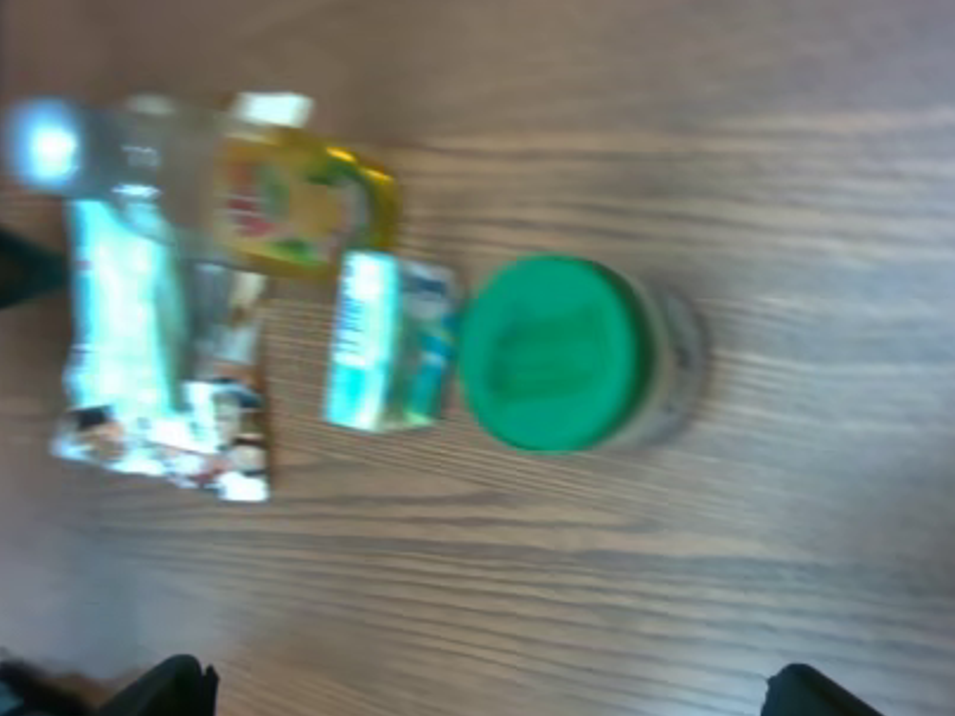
<question>Sweeping your eyes across the image from right to left, which do you reach first, the teal wipes packet near 399,292 or the green cap near 555,354?</question>
<answer>the green cap</answer>
<question>Which direction word would mislead someone about where the green cap near 555,354 is relative to the teal wipes packet near 399,292, right or left?</question>
<answer>left</answer>
